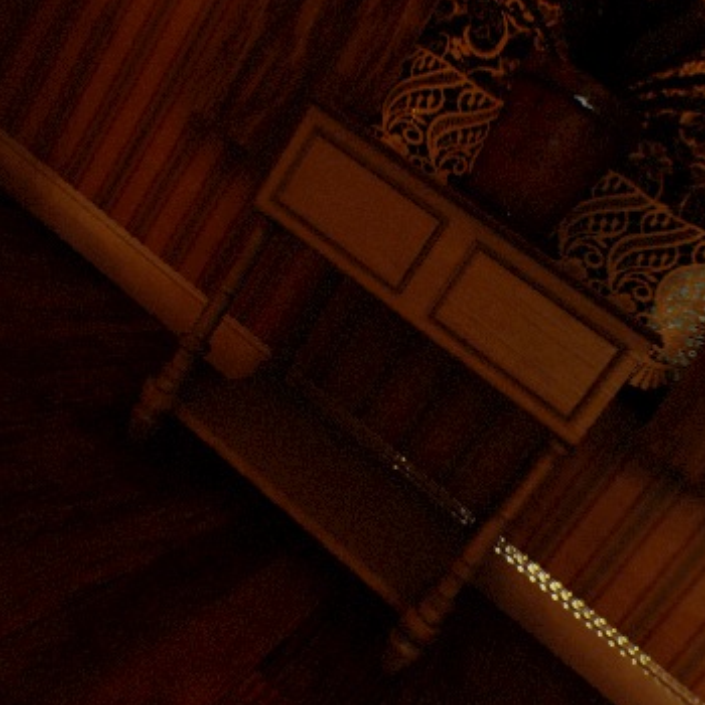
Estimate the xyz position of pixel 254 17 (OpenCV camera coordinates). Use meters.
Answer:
(-0.27, -0.97, 1.89)

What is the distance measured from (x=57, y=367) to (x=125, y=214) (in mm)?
761

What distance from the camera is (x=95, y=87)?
2259 millimetres

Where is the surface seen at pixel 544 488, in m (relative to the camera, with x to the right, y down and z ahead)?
(0.54, 0.37, 1.74)

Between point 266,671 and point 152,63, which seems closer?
point 266,671

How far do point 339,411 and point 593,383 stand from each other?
3.30ft

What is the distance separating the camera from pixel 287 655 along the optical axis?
1.25 metres

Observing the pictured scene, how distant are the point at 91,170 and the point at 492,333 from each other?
1690 mm

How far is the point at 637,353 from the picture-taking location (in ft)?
3.44

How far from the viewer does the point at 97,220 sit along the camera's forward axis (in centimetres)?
228

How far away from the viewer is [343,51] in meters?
1.75

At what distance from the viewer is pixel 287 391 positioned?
182 cm

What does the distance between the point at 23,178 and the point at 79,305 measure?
70cm

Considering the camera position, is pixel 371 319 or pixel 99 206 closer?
pixel 371 319

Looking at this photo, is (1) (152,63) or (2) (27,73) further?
(2) (27,73)

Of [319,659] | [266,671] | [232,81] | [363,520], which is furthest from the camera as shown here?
[232,81]

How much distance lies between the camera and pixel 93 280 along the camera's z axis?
2183 mm

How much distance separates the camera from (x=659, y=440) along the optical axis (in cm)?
150

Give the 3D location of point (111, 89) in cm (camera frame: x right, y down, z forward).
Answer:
(-77, -87, 223)

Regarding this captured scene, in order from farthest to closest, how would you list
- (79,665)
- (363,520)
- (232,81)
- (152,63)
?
(152,63) > (232,81) > (363,520) > (79,665)

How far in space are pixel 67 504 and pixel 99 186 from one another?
132 cm

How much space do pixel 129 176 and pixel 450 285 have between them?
146cm

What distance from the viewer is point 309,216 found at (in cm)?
128
